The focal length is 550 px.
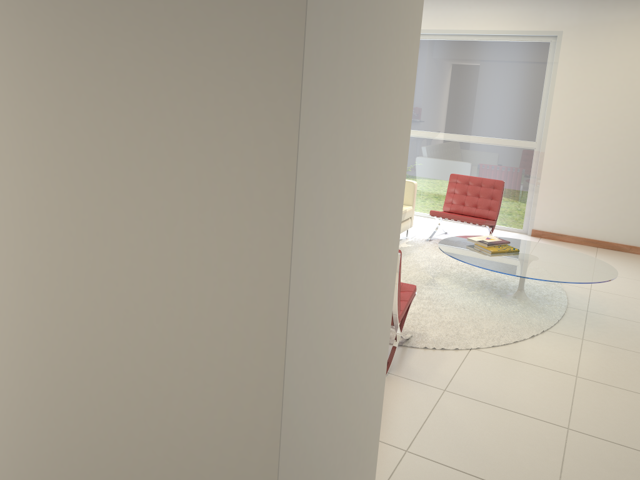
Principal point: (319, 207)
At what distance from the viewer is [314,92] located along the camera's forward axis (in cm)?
135

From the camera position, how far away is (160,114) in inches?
59.6

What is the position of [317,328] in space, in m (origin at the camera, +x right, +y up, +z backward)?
(-0.01, -0.35, -1.58)

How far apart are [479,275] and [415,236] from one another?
1565 mm

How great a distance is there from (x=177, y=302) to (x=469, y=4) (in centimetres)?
711

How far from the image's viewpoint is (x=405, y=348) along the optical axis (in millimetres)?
3919

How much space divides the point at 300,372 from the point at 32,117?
1166 millimetres

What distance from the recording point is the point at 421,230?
7459mm

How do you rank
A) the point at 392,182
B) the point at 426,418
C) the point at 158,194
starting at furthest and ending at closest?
the point at 426,418 > the point at 392,182 > the point at 158,194

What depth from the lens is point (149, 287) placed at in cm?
163

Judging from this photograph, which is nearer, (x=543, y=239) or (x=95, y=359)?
(x=95, y=359)

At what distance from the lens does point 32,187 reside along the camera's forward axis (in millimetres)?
1819

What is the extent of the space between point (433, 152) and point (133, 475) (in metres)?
6.95

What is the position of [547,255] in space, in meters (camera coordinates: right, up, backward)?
(2.09, -0.45, -5.09)

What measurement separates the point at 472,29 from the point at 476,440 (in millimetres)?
6057

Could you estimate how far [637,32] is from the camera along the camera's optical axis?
667 cm

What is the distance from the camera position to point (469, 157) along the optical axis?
25.9 feet

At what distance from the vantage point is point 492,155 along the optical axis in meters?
7.75

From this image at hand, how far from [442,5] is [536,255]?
4.20 metres

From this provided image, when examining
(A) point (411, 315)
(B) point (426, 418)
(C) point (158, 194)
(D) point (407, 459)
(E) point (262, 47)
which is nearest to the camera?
(E) point (262, 47)

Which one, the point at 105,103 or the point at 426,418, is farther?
the point at 426,418

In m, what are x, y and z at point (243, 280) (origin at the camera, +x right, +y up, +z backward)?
(-0.20, -0.19, -1.46)

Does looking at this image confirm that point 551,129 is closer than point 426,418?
No
